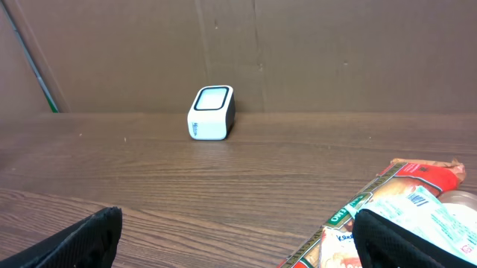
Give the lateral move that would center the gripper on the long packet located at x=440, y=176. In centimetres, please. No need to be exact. 24 centimetres right
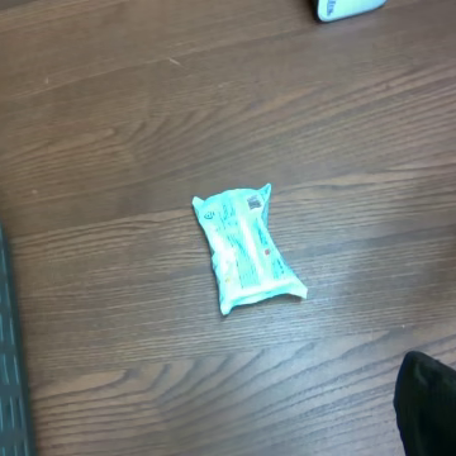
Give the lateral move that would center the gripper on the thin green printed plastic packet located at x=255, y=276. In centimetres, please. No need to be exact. 8 centimetres right
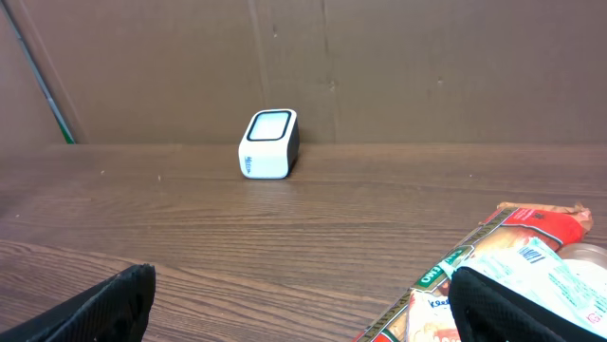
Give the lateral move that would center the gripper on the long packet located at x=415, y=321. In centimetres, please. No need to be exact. 8 centimetres right
